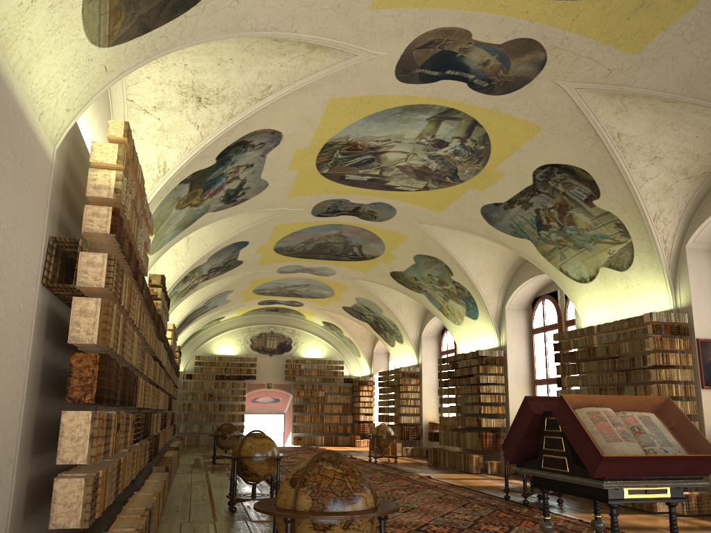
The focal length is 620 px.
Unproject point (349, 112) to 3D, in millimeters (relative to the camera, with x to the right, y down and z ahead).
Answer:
(-111, -3144, 11604)

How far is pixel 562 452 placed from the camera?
6095mm

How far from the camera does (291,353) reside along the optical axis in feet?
118

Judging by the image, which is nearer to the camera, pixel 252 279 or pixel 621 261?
pixel 621 261

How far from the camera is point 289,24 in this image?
8.12 m

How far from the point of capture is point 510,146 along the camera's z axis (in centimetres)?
1282

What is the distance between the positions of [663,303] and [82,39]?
12224mm

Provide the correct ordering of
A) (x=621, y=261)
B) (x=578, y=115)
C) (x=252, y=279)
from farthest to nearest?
1. (x=252, y=279)
2. (x=621, y=261)
3. (x=578, y=115)

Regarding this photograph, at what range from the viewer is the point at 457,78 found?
10.7 metres

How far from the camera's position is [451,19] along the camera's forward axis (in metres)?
9.06

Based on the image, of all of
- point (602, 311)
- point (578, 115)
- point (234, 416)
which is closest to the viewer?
point (578, 115)

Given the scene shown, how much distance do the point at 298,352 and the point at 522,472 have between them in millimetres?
30008

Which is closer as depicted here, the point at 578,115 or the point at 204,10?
the point at 204,10

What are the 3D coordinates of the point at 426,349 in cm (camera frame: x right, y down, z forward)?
(320, 318, 2767)

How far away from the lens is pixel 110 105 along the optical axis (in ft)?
30.6

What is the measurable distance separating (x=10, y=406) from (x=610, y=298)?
13.2m

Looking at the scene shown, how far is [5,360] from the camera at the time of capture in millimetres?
4769

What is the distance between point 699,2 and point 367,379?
28282 millimetres

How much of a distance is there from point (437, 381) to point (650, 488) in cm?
2199

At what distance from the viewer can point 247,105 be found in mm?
10038

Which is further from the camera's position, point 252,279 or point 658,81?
point 252,279

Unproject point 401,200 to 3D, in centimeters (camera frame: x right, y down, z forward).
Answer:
(125, -211, 1670)

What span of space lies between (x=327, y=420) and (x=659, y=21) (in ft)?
96.3
